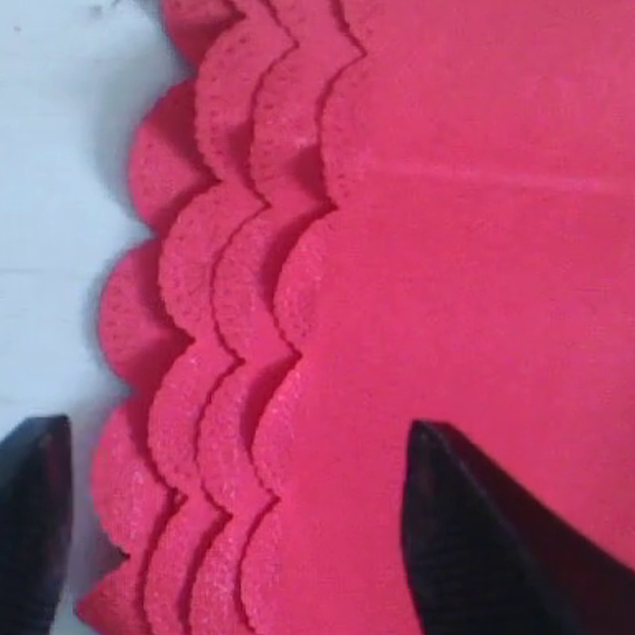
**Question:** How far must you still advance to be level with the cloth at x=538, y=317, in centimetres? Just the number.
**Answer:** 10

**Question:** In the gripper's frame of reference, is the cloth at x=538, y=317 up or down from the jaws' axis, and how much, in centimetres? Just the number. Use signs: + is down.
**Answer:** 2

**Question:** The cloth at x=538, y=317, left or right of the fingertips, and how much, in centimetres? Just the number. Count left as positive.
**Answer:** -8

